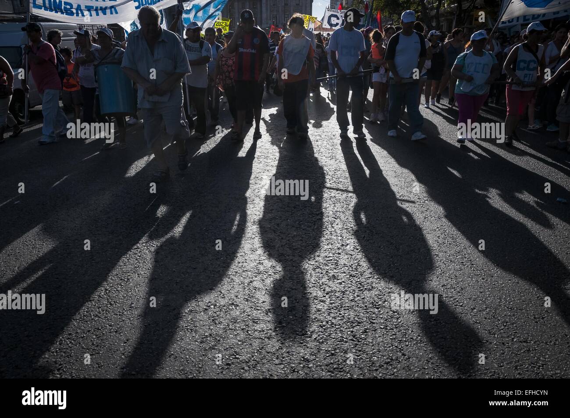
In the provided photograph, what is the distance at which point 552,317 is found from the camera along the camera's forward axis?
3.13 m

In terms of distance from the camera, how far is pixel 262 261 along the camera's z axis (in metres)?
3.93

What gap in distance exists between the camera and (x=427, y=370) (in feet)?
8.59

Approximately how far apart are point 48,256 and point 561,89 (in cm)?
952

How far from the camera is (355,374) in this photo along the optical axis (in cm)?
259

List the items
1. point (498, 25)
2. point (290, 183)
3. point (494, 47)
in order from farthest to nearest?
point (494, 47) > point (498, 25) > point (290, 183)

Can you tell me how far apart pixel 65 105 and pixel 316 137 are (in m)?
6.27

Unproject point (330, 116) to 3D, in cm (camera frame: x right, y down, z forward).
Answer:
(104, -211, 1136)

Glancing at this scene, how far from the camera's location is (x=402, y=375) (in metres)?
2.59

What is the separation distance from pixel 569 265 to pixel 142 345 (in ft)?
10.6

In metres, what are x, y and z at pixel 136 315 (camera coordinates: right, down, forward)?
(-0.94, 0.68, 3.15)

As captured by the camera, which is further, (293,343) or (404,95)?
(404,95)

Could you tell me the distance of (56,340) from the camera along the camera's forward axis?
2900 millimetres

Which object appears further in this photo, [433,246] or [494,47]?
[494,47]

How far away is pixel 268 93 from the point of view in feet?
54.7

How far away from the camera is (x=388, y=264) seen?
3.86 m

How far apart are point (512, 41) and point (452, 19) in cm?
3939

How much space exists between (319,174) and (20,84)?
829cm

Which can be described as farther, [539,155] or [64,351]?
[539,155]

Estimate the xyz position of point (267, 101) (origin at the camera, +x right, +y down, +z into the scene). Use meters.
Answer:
(-0.51, -3.18, 14.64)

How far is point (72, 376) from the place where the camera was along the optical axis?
2.57 meters

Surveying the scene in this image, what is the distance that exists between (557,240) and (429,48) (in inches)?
338

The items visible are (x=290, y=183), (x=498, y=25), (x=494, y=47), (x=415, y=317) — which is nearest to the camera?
(x=415, y=317)
